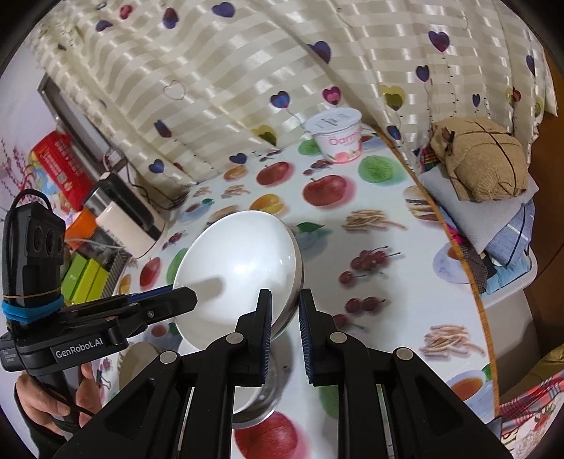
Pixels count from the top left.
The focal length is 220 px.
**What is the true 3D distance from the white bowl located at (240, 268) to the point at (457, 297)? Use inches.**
9.6

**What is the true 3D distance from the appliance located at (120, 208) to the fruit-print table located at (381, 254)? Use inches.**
21.3

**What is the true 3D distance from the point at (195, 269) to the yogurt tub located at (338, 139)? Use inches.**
13.2

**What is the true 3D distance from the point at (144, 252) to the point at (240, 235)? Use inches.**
17.8

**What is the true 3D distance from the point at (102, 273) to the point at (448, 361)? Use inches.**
32.3

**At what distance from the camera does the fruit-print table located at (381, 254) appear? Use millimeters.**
264

